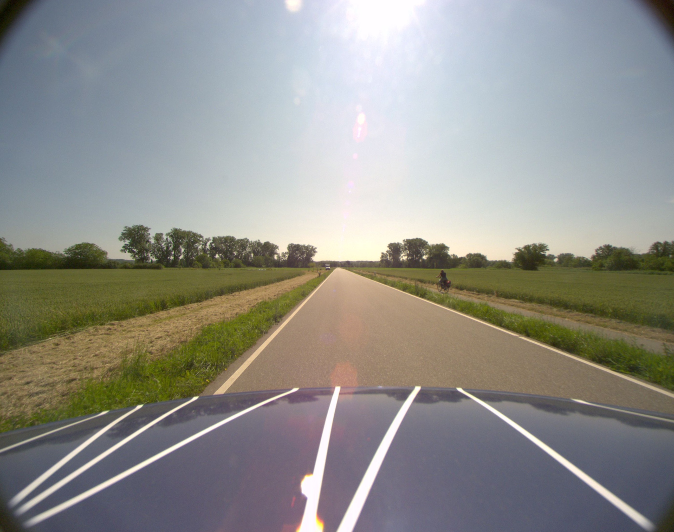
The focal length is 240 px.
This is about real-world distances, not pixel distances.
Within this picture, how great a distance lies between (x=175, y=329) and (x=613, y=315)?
14830 millimetres

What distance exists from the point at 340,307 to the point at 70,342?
8199 mm

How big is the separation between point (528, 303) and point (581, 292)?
5.71m

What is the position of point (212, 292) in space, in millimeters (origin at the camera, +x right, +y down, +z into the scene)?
(-8027, 1527, 15056)

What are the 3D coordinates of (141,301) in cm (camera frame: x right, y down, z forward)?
(-879, 148, 1059)

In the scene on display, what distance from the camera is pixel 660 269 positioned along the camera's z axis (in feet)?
250

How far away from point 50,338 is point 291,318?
257 inches

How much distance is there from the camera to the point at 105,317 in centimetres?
835

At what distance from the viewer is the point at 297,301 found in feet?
35.8

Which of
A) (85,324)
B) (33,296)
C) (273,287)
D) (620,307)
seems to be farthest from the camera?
(273,287)

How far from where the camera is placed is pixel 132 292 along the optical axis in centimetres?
1638

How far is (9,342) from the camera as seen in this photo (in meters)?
5.81

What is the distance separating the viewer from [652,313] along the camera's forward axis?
773cm

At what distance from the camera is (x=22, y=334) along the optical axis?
6089 millimetres

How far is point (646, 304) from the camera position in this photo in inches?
365

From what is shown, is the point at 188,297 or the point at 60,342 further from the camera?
the point at 188,297

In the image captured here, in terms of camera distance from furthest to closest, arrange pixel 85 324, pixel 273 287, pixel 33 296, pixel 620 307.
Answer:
pixel 273 287 > pixel 33 296 > pixel 620 307 > pixel 85 324

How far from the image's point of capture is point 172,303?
37.8 ft

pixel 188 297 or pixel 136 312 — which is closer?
pixel 136 312

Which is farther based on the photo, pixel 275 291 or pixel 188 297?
pixel 275 291

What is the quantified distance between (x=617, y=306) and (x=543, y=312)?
218cm

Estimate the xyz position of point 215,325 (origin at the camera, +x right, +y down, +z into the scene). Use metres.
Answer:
(-4.14, 1.90, 7.96)

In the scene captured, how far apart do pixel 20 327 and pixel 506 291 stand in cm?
2033
